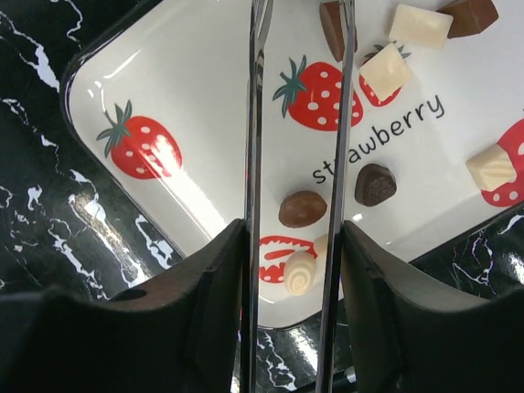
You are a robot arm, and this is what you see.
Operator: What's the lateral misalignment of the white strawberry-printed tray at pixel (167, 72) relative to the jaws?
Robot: 9 centimeters to the left
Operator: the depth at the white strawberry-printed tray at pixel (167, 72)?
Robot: ~25 centimeters
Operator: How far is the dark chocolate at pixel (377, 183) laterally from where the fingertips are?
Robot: 6 centimeters to the right
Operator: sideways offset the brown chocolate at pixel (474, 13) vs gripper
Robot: 11 centimeters to the right
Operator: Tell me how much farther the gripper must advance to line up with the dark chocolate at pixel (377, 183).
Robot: ~9 centimeters
